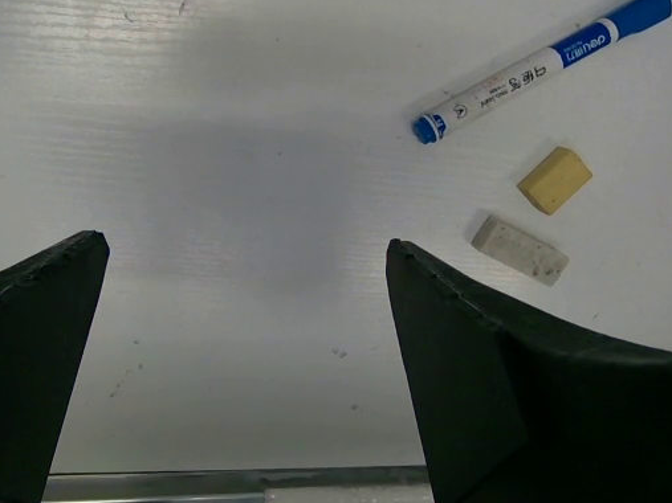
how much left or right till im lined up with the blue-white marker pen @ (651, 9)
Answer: right: 20.3 centimeters
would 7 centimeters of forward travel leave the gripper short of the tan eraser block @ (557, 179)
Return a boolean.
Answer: true
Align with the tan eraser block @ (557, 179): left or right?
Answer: right
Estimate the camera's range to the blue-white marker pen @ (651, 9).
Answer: 26.3 centimeters
